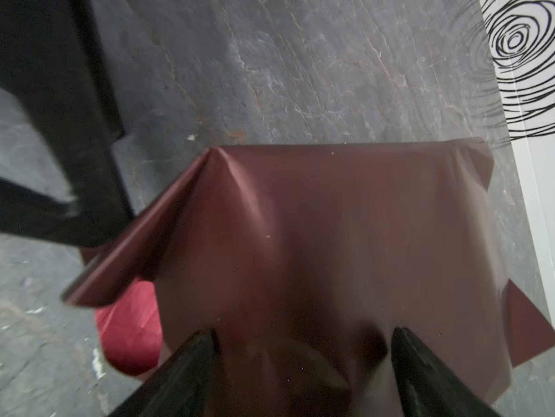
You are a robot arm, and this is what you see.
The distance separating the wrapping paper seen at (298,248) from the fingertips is 1.6 in.
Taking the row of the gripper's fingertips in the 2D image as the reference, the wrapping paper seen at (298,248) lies above it.
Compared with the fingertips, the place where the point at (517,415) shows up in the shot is lower.
